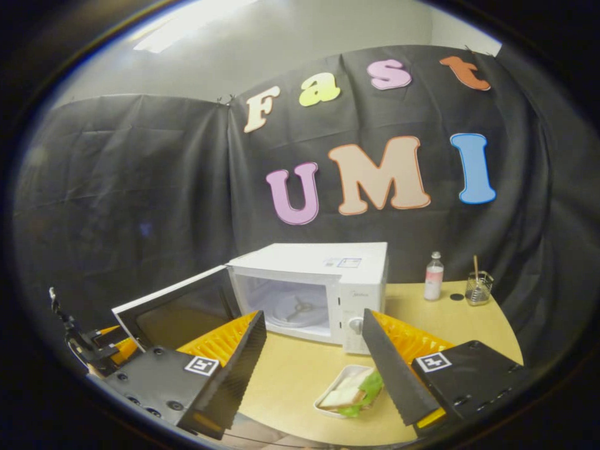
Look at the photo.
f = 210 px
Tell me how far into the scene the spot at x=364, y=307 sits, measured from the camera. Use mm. 337 mm
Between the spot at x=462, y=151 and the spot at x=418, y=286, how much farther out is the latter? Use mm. 181 mm
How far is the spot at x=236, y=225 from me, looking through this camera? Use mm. 1147 mm
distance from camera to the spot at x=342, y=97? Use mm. 704 mm
